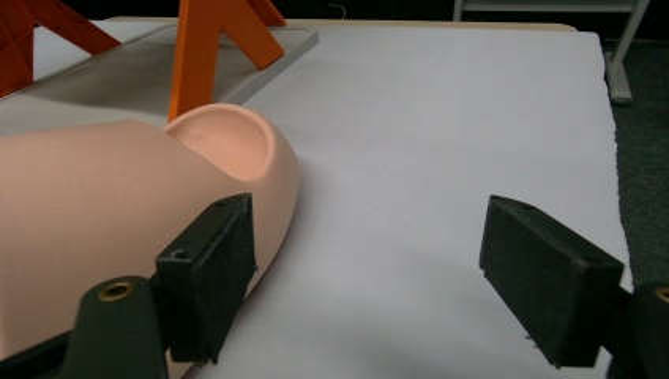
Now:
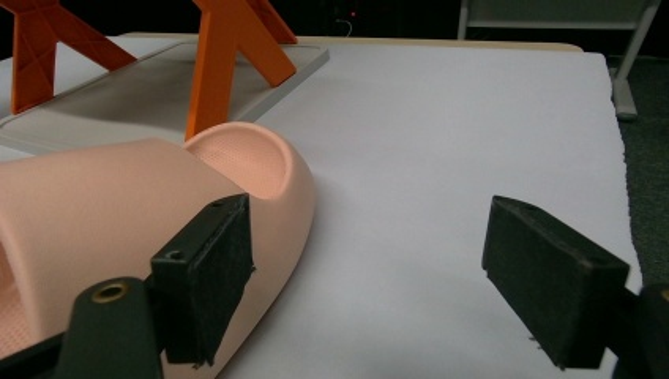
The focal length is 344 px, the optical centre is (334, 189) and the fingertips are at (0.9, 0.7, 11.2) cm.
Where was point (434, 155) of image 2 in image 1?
[422, 138]
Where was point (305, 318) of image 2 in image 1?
[293, 303]
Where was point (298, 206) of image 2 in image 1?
[281, 189]
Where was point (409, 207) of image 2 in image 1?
[396, 192]
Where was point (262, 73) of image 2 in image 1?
[248, 55]
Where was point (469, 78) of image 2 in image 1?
[461, 59]
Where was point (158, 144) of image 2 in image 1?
[135, 126]
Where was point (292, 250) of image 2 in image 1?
[275, 234]
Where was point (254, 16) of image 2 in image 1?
out of view
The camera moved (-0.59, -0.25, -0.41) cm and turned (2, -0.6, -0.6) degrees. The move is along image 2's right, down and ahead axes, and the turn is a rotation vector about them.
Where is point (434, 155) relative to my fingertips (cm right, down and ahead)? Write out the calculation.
Match in image 1: (422, 138)
Lens distortion: small
Corrected for the turn = (422, 138) rotated by (-2, 0.6, 0.6) degrees = (426, 151)
Shift in x = 426 - 434 = -8 px, too small to triangulate
Depth by eye ≈ 22.6 cm
Right of the camera = (x - centre x) × depth / focal length = (434 - 334) × 22.6 / 344 = 6.6 cm
Down from the camera = (y - centre y) × depth / focal length = (155 - 189) × 22.6 / 344 = -2.2 cm
From the fingertips = (right, down, depth) - fingertips = (6.6, -2.2, 22.6) - (0.9, 0.7, 11.2) = (5.7, -2.9, 11.4) cm
Between the fingers? no
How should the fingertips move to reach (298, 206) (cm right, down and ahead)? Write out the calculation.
Match in image 1: (281, 189)
Lens distortion: small
Corrected for the turn = (281, 189) rotated by (-2, 0.6, 0.6) degrees = (285, 200)
Shift in x = 285 - 298 = -13 px
Pixels from centre = 285 - 334 = -49 px
Depth = (focal length × move right - pixels from centre × move ahead) / shift = (344 × (-0.59) - (-49) × (-0.41)) / (-13) = (-202.96 - 20.09) / (-13) = -223.05 / (-13) = 17.2 cm
Right of the camera = (x - centre x) × depth / focal length = (298 - 334) × 17.2 / 344 = -1.8 cm
Down from the camera = (y - centre y) × depth / focal length = (206 - 189) × 17.2 / 344 = 0.8 cm
From the fingertips = (right, down, depth) - fingertips = (-1.8, 0.8, 17.2) - (0.9, 0.7, 11.2) = (-2.7, 0.1, 6.0) cm
Between the fingers? no
